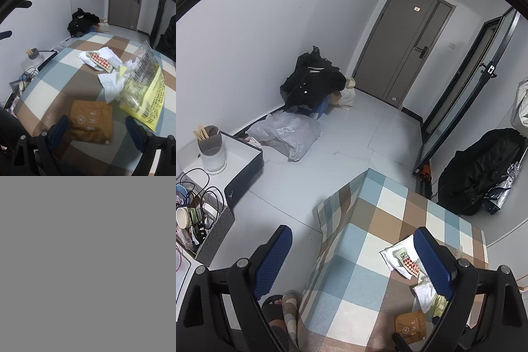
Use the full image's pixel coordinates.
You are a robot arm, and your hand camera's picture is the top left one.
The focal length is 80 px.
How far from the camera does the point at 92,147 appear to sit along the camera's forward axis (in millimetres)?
88

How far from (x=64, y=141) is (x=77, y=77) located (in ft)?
0.37

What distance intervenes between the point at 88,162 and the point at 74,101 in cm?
9.5

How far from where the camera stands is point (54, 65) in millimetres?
184

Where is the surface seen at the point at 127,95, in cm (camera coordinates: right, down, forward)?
(4.8, 0.9, 9.5)

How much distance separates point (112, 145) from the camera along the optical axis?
87 mm

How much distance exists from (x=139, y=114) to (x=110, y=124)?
0.136 ft

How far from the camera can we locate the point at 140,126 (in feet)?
0.23

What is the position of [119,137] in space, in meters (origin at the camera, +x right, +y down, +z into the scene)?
(0.041, 0.067, 0.092)

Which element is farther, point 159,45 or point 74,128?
point 159,45

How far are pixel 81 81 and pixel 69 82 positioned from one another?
0.02 meters

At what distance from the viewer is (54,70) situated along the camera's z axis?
17.4 centimetres

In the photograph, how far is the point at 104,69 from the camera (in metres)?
0.16

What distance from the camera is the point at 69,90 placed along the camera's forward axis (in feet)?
0.46

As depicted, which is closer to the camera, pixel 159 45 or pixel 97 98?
pixel 97 98

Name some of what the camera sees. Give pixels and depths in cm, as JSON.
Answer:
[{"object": "table", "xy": [43, 86], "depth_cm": 15.1}, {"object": "yellow bag", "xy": [144, 86], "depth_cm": 8.9}, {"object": "brown packet", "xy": [91, 123], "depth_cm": 10.6}]

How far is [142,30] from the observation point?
1.49m

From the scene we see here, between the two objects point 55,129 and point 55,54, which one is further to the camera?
point 55,54
